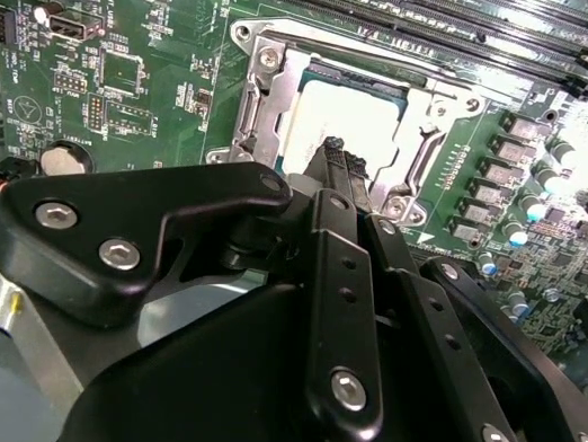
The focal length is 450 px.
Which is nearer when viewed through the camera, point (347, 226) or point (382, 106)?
point (347, 226)

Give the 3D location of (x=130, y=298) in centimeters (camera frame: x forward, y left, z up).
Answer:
(7.0, 2.5, -1.2)

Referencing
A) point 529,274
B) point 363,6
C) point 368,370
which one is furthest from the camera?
point 529,274

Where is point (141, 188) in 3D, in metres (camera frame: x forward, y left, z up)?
(0.088, 0.030, 0.006)

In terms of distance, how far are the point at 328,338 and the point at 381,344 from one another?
0.02 meters

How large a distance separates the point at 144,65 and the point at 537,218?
0.18 m

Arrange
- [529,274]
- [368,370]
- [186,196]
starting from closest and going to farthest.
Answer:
1. [368,370]
2. [186,196]
3. [529,274]

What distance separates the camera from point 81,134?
7.76 inches

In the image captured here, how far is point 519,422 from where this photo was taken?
90mm

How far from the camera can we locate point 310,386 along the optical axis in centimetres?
6.1

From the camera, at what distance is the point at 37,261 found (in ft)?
0.22

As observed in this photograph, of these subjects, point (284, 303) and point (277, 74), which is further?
point (277, 74)

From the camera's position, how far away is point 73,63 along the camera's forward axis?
18.0 cm

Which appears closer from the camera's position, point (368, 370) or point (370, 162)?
point (368, 370)

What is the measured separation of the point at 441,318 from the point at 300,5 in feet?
0.40

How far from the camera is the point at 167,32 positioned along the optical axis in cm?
17.0

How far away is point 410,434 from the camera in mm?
70

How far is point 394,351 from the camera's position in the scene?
8.7 cm

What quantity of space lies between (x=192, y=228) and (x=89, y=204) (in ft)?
0.07

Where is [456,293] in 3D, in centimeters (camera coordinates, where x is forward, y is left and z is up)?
(11.1, -4.0, -1.8)

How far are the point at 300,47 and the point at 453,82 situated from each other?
0.06 metres

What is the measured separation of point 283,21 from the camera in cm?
16.3

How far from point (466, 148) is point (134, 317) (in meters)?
0.15
